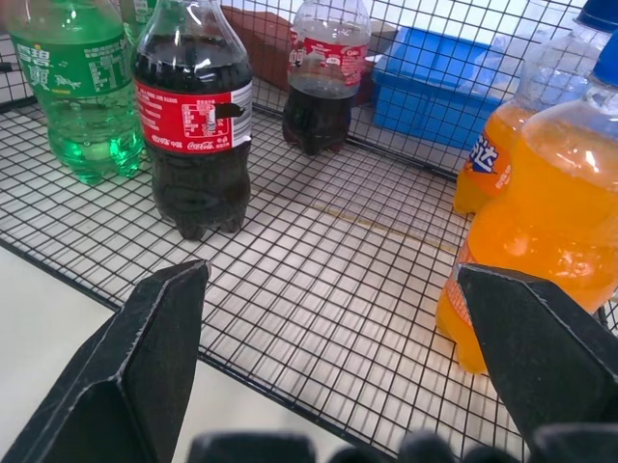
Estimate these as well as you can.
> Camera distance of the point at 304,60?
31.7 centimetres
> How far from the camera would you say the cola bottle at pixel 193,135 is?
21.0 centimetres
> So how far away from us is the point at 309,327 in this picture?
21.8 centimetres
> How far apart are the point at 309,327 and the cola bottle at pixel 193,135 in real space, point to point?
12.6 centimetres
